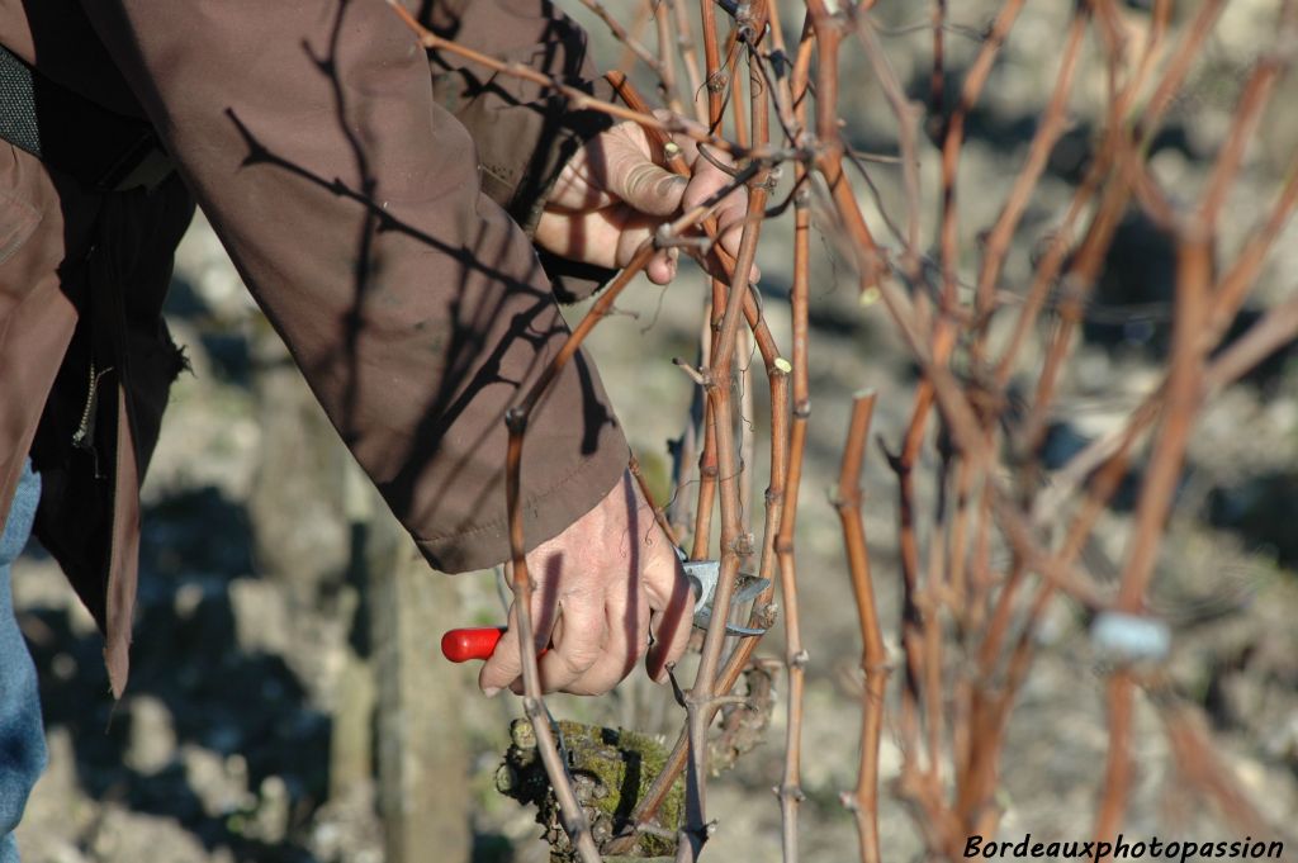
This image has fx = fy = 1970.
camera to the pruning shears located at column 704, row 612 distance pls
(Unit: inches) Answer in JSON. -> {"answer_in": 43.4}
How far away from the viewer does point column 184, row 102 sit (inches)? Answer in JSON. -> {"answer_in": 38.0}
i need the depth for point column 612, row 539
(Unit: inches) Answer in JSON. -> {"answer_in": 40.8}
Taking 70in as the threshold, is point column 27, row 243 beyond it from the camera? Answer in JSON. -> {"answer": false}
